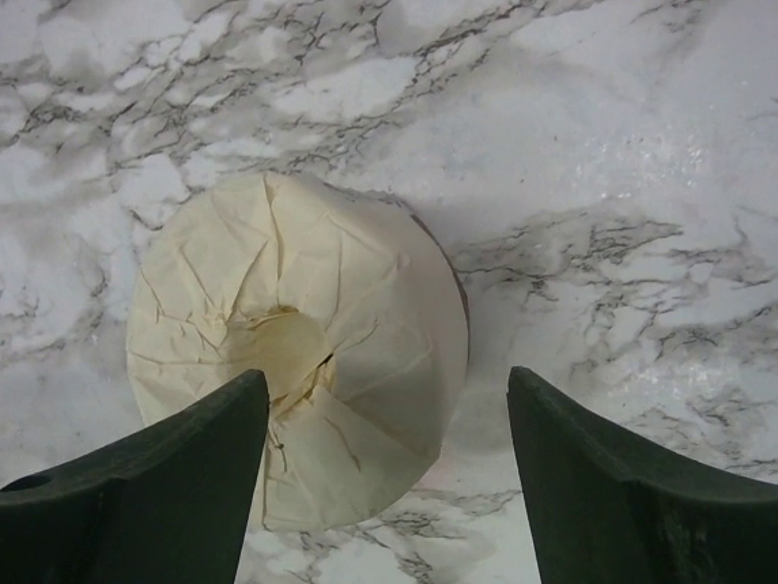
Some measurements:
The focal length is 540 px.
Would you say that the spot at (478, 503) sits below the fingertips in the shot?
Yes.
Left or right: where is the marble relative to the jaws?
Right.
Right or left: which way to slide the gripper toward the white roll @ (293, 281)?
Left.
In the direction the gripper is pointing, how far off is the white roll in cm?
3.1 cm.
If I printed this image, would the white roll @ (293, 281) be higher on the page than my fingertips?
Yes.
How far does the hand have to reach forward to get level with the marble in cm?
12.9 cm.
